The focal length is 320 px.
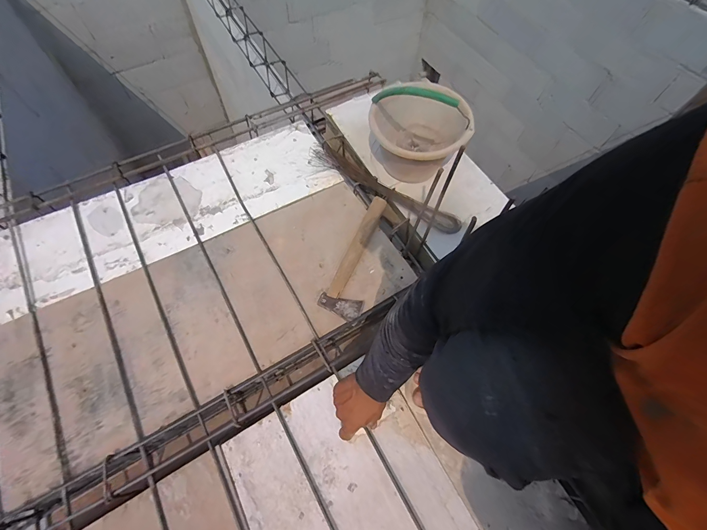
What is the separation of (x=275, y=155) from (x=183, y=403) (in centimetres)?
66.4

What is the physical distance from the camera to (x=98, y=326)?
682 millimetres

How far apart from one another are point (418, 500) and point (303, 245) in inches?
22.56

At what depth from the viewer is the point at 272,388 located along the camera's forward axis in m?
0.73

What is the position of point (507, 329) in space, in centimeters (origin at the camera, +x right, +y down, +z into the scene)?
(11.8, 5.0, 24.8)

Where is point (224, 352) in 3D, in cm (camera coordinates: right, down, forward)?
(-26.9, 18.2, 67.1)

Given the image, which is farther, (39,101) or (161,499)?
(39,101)

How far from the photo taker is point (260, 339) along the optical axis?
681mm

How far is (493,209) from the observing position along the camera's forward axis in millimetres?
879

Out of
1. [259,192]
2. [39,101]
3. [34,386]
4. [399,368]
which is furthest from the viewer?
[39,101]

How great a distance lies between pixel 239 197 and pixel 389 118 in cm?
45.9

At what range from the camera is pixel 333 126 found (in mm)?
1025

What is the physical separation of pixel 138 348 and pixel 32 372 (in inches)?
7.57

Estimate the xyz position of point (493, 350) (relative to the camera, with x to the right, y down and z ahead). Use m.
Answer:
(0.105, 0.064, 0.242)

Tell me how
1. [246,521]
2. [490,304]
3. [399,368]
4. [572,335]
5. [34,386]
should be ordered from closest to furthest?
[572,335] → [490,304] → [399,368] → [246,521] → [34,386]

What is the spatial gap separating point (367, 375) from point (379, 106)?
683 mm

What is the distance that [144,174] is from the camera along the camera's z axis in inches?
34.89

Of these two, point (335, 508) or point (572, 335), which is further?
point (335, 508)

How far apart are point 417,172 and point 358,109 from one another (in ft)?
1.15

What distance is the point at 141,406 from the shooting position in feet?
2.03

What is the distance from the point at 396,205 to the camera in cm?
85.8

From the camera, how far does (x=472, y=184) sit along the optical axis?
904 millimetres

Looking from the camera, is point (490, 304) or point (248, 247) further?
point (248, 247)
